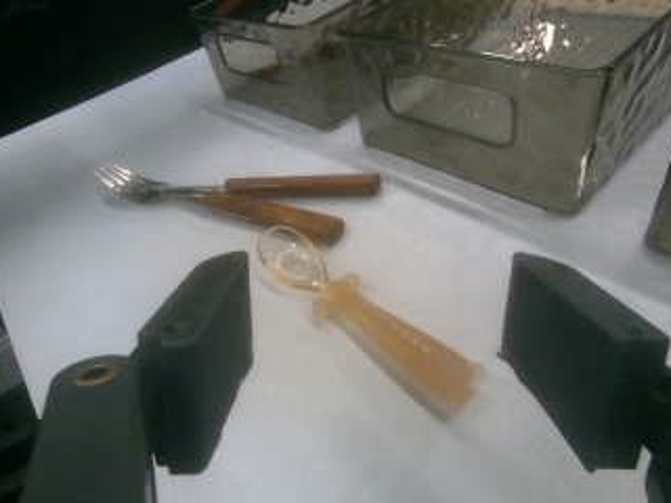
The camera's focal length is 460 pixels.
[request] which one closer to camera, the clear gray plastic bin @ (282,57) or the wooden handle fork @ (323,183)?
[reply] The wooden handle fork, by the look of it.
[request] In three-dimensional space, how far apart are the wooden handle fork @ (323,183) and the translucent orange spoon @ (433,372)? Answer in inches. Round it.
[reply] Best guess: 6 in.
